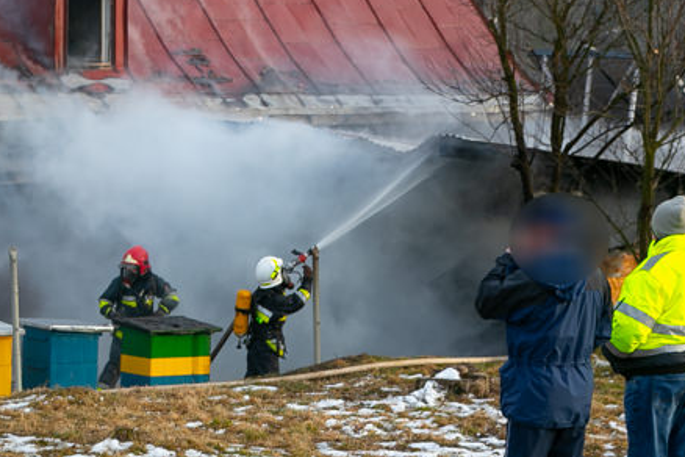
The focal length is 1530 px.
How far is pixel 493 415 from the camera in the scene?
11746 millimetres

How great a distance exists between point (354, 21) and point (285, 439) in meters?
11.5

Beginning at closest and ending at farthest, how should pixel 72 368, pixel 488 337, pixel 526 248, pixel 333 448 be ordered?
pixel 526 248 → pixel 333 448 → pixel 72 368 → pixel 488 337

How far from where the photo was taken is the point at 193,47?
1985 cm

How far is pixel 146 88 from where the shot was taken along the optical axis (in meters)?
18.8

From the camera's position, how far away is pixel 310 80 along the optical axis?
2015 cm

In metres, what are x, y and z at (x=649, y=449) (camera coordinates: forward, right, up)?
(7.17, 1.44, -1.04)

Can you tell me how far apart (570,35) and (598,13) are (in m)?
1.21

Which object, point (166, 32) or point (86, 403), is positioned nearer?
point (86, 403)

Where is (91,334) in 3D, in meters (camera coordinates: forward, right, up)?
(13.37, -2.19, -0.92)

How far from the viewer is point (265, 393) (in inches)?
501

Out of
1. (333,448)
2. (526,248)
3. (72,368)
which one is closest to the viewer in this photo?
(526,248)

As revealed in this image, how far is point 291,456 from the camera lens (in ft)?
33.9

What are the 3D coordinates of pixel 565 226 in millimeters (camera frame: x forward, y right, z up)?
(6764, 985, 10)

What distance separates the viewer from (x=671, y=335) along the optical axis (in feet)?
23.4

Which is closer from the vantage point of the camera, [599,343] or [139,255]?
[599,343]

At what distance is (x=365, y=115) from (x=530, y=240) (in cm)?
1336

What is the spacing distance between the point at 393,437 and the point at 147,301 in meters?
4.63

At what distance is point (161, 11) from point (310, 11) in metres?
2.22

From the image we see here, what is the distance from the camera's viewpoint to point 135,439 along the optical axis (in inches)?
407

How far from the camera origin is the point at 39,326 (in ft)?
43.9

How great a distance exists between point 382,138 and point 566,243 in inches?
523
